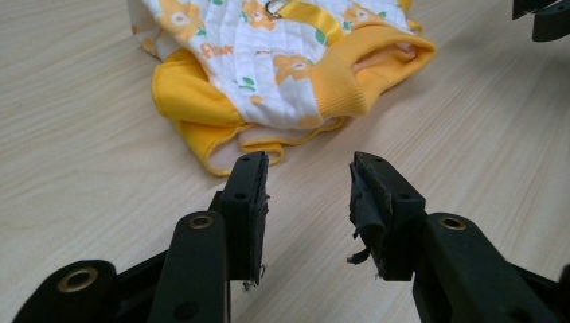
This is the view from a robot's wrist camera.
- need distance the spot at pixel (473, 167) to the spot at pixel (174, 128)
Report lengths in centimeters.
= 19
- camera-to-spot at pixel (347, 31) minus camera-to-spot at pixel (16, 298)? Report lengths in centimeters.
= 9
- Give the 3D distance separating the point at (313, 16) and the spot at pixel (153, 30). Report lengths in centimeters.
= 11
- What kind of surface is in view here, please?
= It is a flat, pale surface with a light wood-grain pattern.
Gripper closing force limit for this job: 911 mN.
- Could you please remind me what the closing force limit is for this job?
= The gripper closing force limit for this job is 911 mN.
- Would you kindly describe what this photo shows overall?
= A quilted fabric item with a floral pattern and coloured trim lies near the top of the view on a pale wood-grain surface. Two dark gripper fingers reach in from the bottom, with a gap between them. Part of another dark object shows at the top right corner.
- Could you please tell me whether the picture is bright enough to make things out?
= Yes, the scene is lit well enough to see things clearly, though the image is a little soft.
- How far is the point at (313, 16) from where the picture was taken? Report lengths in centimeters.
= 20
